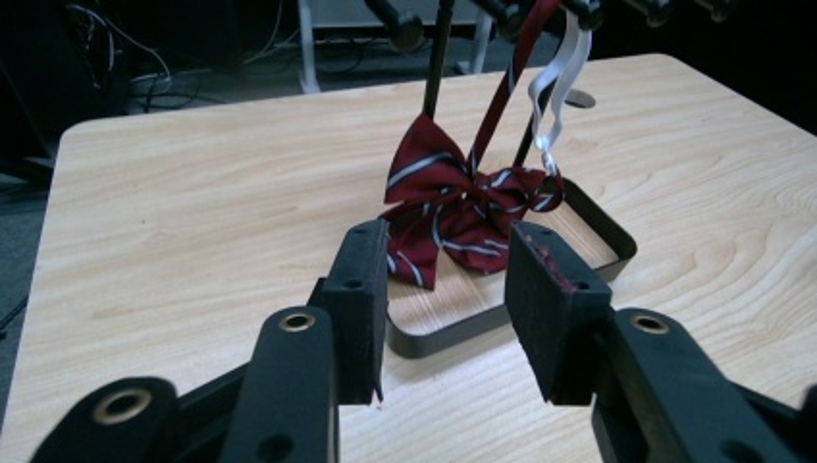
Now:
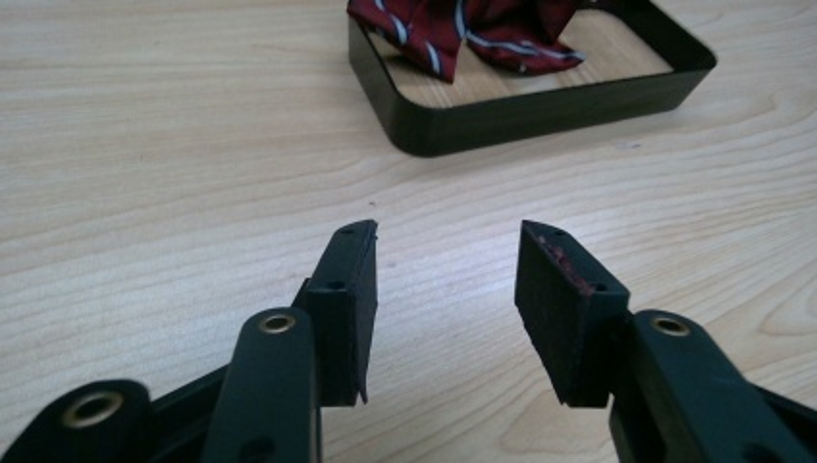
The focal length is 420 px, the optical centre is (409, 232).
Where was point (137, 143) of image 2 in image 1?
[202, 374]
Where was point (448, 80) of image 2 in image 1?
[430, 288]
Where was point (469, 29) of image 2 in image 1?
[443, 239]
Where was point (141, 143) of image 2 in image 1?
[205, 373]
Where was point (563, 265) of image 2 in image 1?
on the gripper
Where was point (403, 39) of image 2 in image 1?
[394, 268]
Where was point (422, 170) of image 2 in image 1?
[414, 372]
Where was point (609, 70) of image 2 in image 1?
hidden
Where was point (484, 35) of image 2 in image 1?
[456, 240]
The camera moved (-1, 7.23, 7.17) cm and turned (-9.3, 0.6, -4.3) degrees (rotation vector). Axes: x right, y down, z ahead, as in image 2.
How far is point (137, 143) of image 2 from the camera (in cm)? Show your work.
Match in image 1: (202, 374)
Lens distortion: small
With the camera's turn undone = (202, 374) rotated by (9.3, -0.6, 4.3) degrees = (197, 287)
Parallax in y = 287 - 143 = 144 px
Pixels from centre = 287 - 232 = 55 px
Depth = (focal length * move down - pixels from centre * move ahead) / parallax = (420 * 7.23 - 55 * 7.17) / 144 = (3036.6 - 394.35) / 144 = 2642.25 / 144 = 18.3 cm
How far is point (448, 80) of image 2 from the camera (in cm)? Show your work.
Match in image 1: (430, 288)
Lens distortion: small
With the camera's turn undone = (430, 288) rotated by (9.3, -0.6, 4.3) degrees = (424, 221)
Parallax in y = 221 - 80 = 141 px
Pixels from centre = 221 - 232 = -11 px
Depth = (focal length * move down - pixels from centre * move ahead) / parallax = (420 * 7.23 - (-11) * 7.17) / 141 = (3036.6 - (-78.87)) / 141 = 3115.47 / 141 = 22.1 cm
